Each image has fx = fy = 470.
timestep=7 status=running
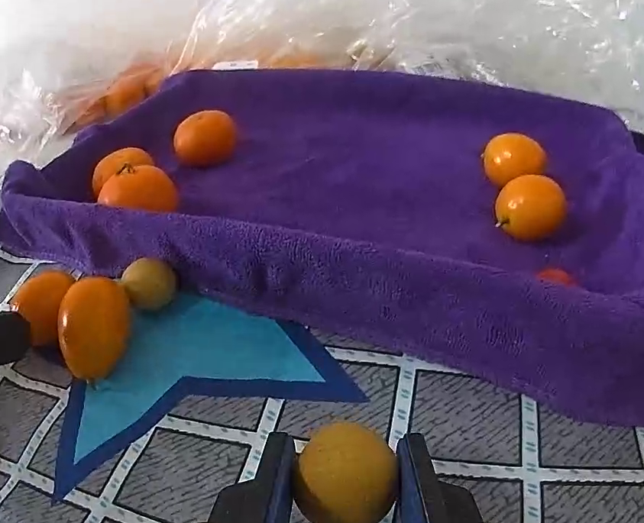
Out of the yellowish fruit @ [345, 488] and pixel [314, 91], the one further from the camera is pixel [314, 91].
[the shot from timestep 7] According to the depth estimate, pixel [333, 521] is 0.096 metres from the camera.
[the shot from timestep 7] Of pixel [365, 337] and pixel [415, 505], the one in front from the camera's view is pixel [415, 505].
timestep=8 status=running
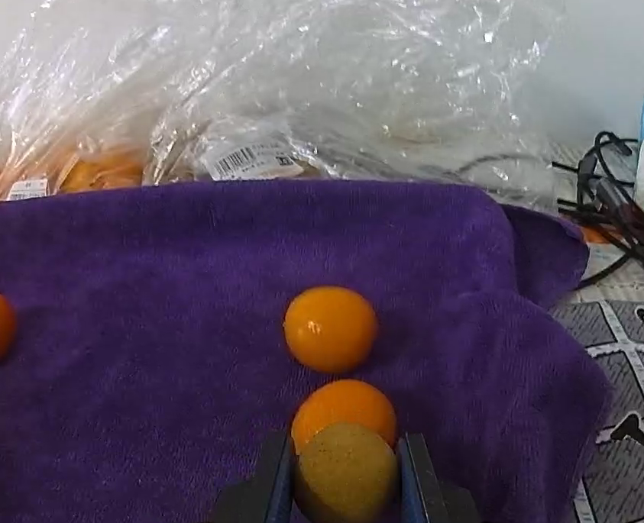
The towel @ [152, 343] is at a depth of 0.200 metres.
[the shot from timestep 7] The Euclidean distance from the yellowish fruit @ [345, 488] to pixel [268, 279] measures 0.093 metres.
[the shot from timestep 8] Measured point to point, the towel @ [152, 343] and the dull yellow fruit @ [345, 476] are 0.132 metres apart.
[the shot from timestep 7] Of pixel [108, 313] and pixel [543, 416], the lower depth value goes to pixel [543, 416].
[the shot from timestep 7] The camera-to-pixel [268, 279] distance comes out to 0.174 metres.
